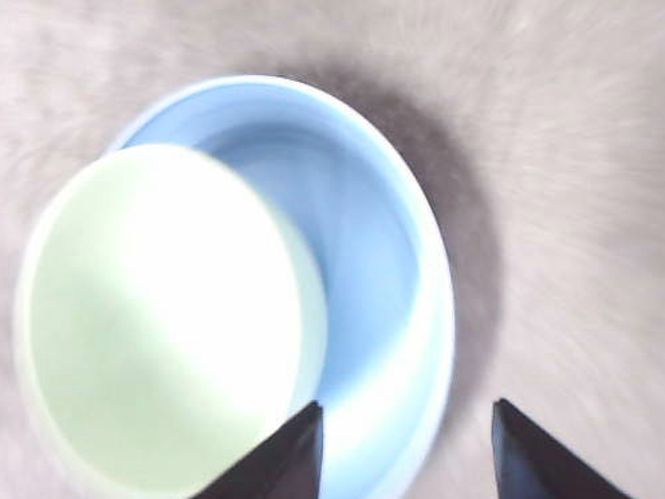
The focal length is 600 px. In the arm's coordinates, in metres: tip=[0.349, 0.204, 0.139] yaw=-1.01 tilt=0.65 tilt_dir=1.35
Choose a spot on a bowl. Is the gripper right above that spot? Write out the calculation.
Bowl: at (168, 319)
Where the gripper would land: (548, 377)
Error right in the image ≈ -0.161 m
Error up in the image ≈ 0.018 m
Image right, in the arm's axes = (cos(yaw), sin(yaw)) = (cos(-1.01), sin(-1.01)) = (0.532, -0.847)
Image up, in the arm's axes = (-sin(yaw), cos(yaw)) = (0.847, 0.532)
Move = error right * image right + error up * image up = -0.161 * (0.532, -0.847) + 0.018 * (0.847, 0.532) = (-0.070, 0.146) m
Goal = tip + move = (0.349, 0.204) + (-0.070, 0.146) = (0.279, 0.350) m
Distance to move = sqrt((-0.070)^2 + 0.146^2) = 0.162 m
Lined up (within 0.02 m)? 0.162 >= 0.02, so no
